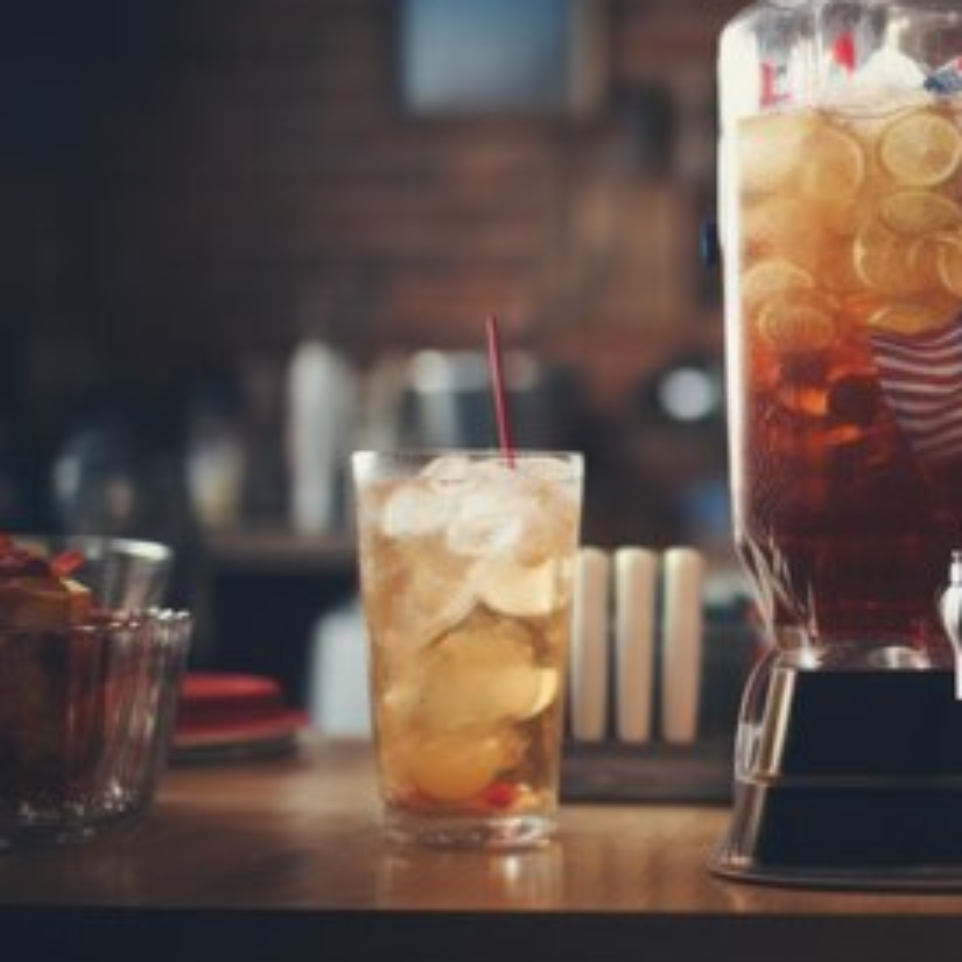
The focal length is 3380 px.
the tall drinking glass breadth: 8 centimetres.
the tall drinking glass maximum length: 16 centimetres.
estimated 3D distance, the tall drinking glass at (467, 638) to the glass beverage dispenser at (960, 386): 22 centimetres.
